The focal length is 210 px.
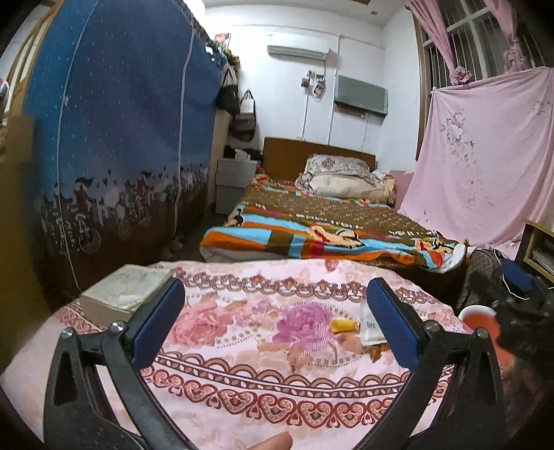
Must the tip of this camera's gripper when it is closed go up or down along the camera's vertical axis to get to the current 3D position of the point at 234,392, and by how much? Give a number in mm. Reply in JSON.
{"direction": "down", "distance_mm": 108}

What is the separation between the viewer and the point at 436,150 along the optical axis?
131.3cm

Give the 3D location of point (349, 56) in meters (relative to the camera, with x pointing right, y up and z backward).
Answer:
(1.040, 2.235, -2.113)

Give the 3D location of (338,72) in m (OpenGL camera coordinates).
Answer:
(0.849, 1.944, -2.206)

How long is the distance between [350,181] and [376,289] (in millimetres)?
2087

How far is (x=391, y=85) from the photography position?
2022 mm

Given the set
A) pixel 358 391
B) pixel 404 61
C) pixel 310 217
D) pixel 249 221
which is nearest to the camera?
pixel 358 391

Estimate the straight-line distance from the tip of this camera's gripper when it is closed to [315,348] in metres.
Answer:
0.119

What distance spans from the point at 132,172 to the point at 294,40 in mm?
2570

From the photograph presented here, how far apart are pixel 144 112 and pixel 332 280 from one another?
3.099 feet

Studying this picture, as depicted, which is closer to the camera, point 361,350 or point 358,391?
point 358,391

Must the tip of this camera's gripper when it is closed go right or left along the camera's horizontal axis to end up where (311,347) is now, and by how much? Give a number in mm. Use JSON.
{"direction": "right", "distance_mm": 39}

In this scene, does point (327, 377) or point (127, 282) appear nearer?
point (327, 377)

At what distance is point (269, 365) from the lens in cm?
16.4

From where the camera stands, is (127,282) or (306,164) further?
(306,164)

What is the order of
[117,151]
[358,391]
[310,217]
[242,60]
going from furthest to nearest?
[242,60] → [310,217] → [117,151] → [358,391]

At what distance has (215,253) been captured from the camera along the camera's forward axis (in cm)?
60.8

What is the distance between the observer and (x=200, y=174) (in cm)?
154.8

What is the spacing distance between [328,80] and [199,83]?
1.839 m

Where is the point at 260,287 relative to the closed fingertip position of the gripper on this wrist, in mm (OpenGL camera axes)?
(-18, -59, -160)

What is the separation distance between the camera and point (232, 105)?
1.770m

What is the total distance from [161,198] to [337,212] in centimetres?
110.3

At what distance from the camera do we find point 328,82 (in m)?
2.255

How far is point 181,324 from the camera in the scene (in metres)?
0.212

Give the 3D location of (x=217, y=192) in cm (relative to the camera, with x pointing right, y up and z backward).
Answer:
(-59.2, 30.1, -219.0)

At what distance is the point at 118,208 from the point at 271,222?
643 mm

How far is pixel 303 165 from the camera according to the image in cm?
247.0
